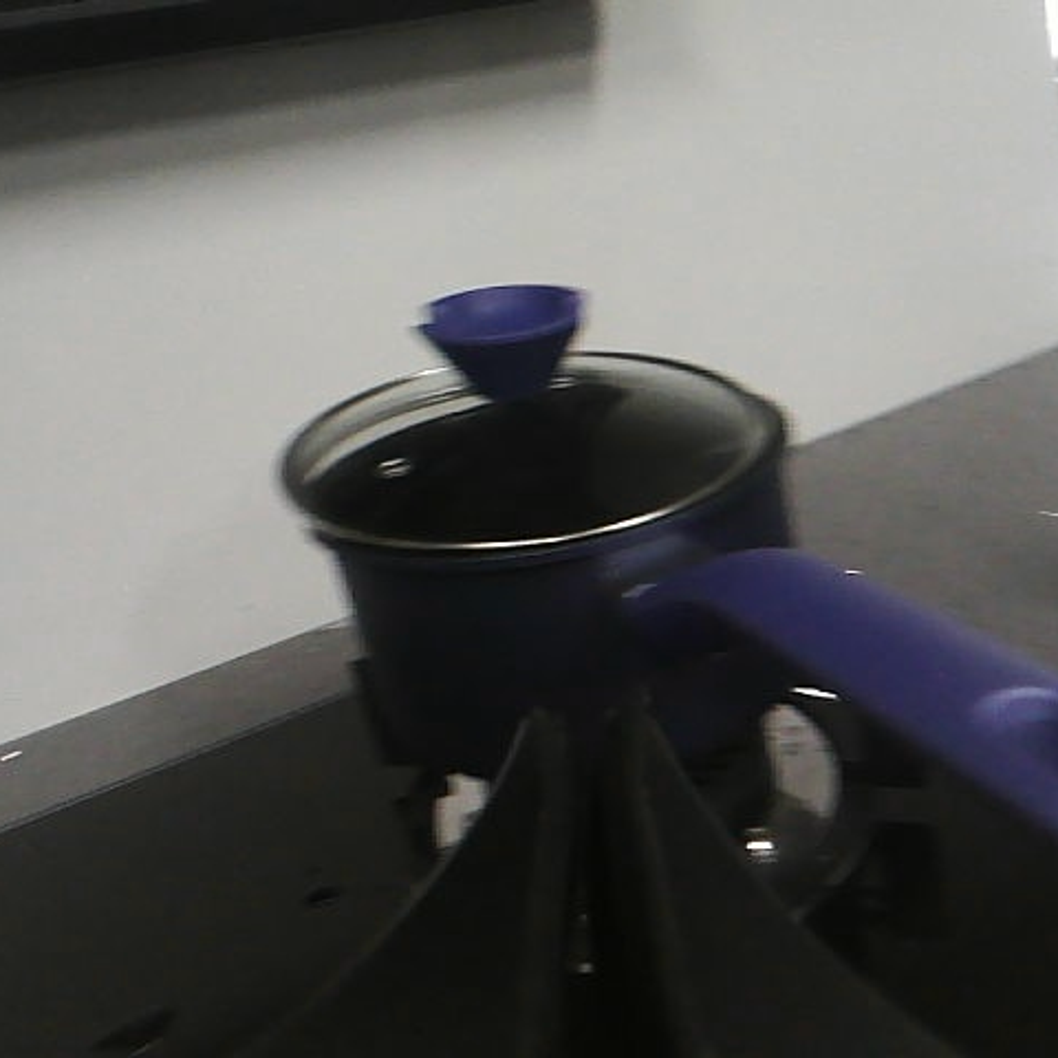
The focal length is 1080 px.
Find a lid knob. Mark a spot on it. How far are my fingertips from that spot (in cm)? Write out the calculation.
Where the fingertips would meet: at (583, 793), depth ≈ 11.6 cm
Lid knob: at (505, 336), depth ≈ 32.8 cm
Ahead = object depth - fingertip depth = 32.8 - 11.6 = 21.2 cm
Right of the fingertips ≈ -2.4 cm
Down from the fingertips ≈ -7.8 cm
Straight-line distance = √(ahead² + right² + down²) = √(21.2² + (-2.4)² + (-7.8)²) = 22.7 cm
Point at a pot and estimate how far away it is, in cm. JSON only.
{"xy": [554, 530], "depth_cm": 29.8}
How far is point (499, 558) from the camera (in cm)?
29.4
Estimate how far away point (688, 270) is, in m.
0.686
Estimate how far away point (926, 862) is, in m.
0.367
